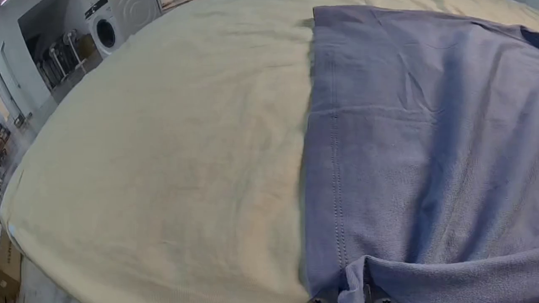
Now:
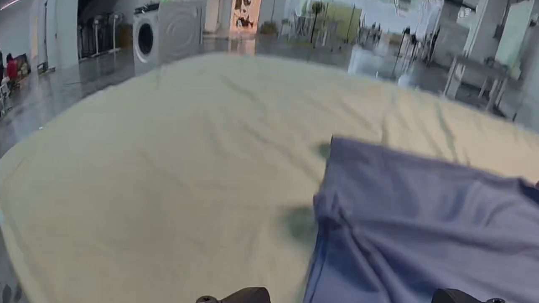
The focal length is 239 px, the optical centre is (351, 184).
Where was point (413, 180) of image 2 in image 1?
[407, 27]
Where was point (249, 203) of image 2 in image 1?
[240, 74]
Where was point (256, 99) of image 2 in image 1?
[230, 14]
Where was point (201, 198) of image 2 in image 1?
[191, 89]
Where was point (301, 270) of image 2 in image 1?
[306, 104]
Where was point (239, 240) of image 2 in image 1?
[234, 102]
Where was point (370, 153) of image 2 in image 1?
[357, 12]
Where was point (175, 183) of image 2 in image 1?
[164, 92]
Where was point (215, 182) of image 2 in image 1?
[203, 74]
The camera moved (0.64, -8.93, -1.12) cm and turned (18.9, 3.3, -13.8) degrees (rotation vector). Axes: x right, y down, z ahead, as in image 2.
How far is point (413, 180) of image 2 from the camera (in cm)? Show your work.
Same point in image 1: (407, 27)
Lens distortion: too large to triangulate
Depth ≈ 35.3 cm
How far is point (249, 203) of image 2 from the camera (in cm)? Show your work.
Same point in image 1: (240, 74)
Lens distortion: too large to triangulate
Depth ≈ 25.6 cm
